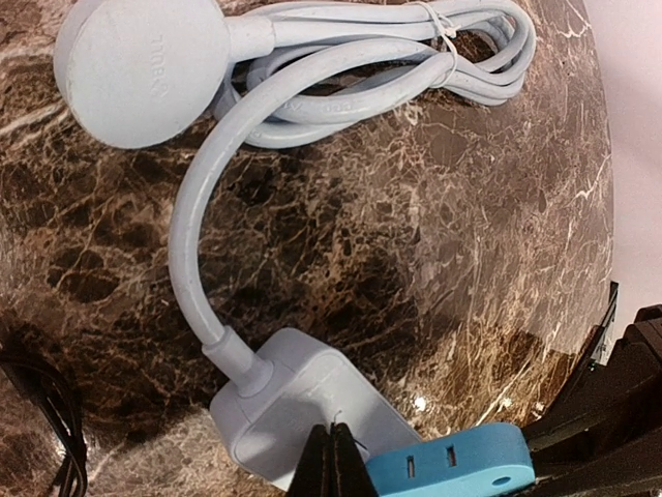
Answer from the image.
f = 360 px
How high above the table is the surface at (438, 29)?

24 mm

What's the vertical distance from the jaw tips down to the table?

32 mm

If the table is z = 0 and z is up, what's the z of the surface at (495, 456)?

67 mm

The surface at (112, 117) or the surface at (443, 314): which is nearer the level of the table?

The surface at (443, 314)

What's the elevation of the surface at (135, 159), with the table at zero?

0 mm

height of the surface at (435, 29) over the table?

23 mm

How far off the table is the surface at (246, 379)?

18 mm

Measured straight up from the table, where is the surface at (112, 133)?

26 mm

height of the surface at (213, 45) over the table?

30 mm

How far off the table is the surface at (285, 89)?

27 mm

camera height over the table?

100 mm

